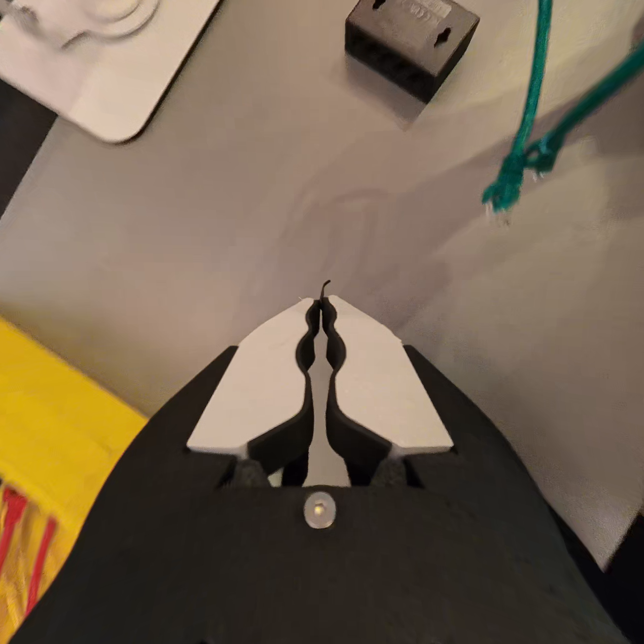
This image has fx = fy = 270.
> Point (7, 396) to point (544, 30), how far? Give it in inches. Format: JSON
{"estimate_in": 14.9}
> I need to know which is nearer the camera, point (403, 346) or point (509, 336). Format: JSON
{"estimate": "point (403, 346)"}
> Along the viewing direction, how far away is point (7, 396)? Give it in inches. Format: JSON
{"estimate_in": 6.5}
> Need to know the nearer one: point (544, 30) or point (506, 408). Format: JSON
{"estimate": "point (544, 30)"}
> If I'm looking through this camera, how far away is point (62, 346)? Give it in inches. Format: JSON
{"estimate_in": 9.3}
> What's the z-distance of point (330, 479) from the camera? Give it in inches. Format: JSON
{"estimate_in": 8.6}
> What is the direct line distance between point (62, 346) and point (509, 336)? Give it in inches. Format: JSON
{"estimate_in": 14.8}
